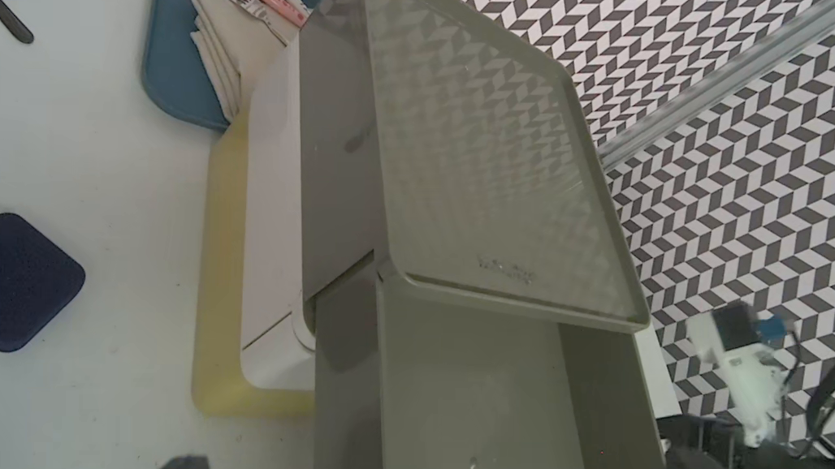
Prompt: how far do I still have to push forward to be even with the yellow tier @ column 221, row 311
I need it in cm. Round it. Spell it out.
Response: Twenty centimetres.

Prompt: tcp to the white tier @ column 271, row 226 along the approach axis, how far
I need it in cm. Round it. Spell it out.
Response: Twenty centimetres.

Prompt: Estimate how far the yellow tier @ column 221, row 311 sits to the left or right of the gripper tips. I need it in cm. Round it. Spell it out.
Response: Twelve centimetres left.

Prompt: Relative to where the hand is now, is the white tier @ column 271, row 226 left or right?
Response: Left.

